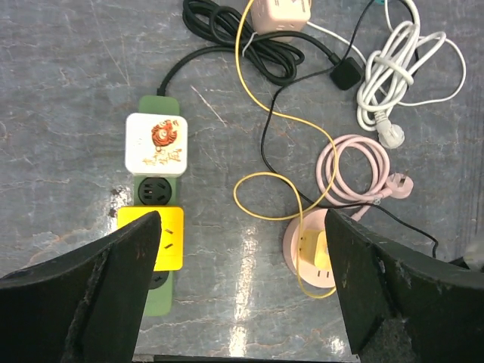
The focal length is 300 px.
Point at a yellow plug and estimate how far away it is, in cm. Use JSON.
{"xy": [313, 251], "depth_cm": 33.3}
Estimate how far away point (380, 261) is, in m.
0.090
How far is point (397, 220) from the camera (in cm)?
43.7
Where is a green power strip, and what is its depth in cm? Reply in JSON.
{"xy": [160, 298], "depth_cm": 32.8}
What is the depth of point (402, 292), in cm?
7.7
